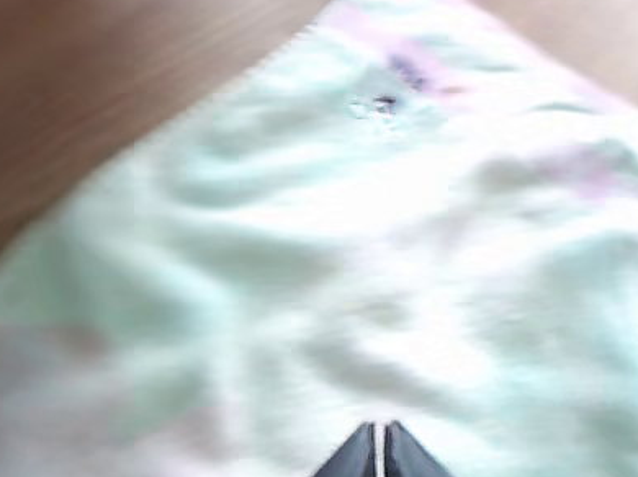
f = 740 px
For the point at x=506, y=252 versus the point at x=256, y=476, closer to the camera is the point at x=256, y=476.
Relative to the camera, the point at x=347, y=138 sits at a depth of 0.309 meters.
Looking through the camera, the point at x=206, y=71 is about 0.310 meters away.
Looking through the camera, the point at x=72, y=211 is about 0.267 meters away.
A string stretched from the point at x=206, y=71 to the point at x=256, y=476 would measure 0.164 meters.
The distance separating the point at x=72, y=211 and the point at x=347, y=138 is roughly 0.112 meters.
